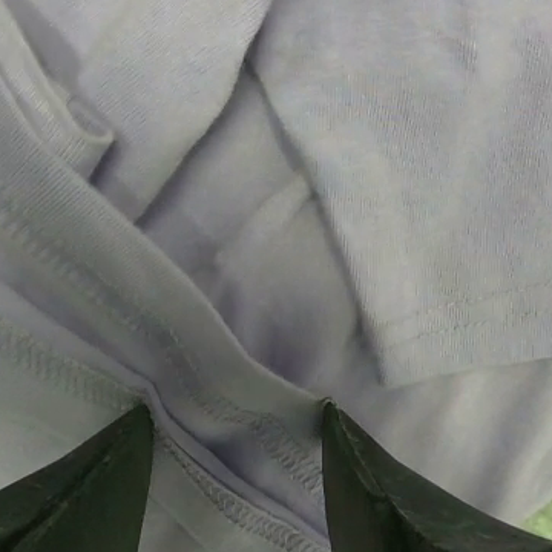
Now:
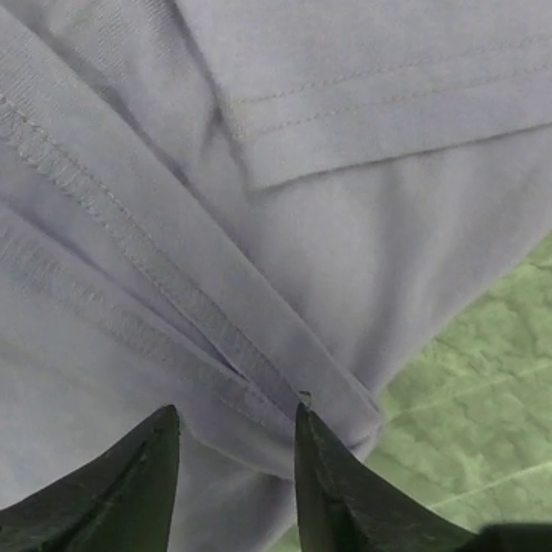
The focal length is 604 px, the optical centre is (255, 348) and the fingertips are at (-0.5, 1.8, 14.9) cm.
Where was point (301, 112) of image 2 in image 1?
[441, 325]
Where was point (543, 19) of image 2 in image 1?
out of view
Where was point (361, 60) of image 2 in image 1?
[500, 282]
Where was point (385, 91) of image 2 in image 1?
[519, 307]
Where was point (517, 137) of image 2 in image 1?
out of view
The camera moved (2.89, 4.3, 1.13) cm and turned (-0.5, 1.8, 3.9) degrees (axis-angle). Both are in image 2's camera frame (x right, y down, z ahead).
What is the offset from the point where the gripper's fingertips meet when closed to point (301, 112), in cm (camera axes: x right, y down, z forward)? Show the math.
In image 1: (441, 325)
Lens distortion: small
With the camera's turn undone = (441, 325) rotated by (0.5, -1.8, -3.9) degrees = (418, 308)
Disparity in y = 308 - 112 = 196 px
Pixels from centre = 308 - 348 = -40 px
Depth = (focal length * move down - pixels from centre * move ahead) / disparity = (604 * 4.3 - (-40) * 1.13) / 196 = (2597.2 - (-45.2)) / 196 = 2642.4 / 196 = 13.5 cm
Right of the camera = (x - centre x) * depth / focal length = (301 - 255) * 13.5 / 604 = 1.0 cm
Down from the camera = (y - centre y) * depth / focal length = (112 - 348) * 13.5 / 604 = -5.3 cm
From the fingertips = (right, down, depth) - fingertips = (1.0, -5.3, 13.5) - (-0.5, 1.8, 14.9) = (1.5, -7.1, -1.4) cm
Between the fingers? no
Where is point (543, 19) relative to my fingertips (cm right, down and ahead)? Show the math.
In image 1: out of view, so can't triangulate
Depth ~ 13.8 cm
Right of the camera = (x - centre x) * depth / focal length = (543 - 255) * 13.8 / 604 = 6.6 cm
Down from the camera = (y - centre y) * depth / focal length = (19 - 348) * 13.8 / 604 = -7.5 cm
From the fingertips = (right, down, depth) - fingertips = (6.6, -7.5, 13.8) - (-0.5, 1.8, 14.9) = (7.1, -9.3, -1.1) cm
Between the fingers? no
